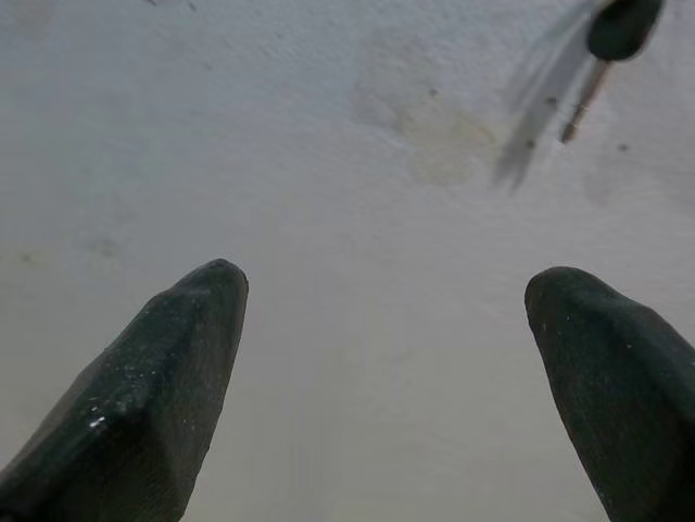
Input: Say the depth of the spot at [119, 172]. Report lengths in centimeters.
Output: 34.7 cm
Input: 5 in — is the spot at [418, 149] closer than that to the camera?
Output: No
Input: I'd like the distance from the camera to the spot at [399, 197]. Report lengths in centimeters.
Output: 31.9 cm
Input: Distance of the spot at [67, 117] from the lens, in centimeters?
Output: 33.3 cm
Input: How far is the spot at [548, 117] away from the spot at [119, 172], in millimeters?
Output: 315 mm
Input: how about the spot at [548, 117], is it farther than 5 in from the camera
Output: Yes
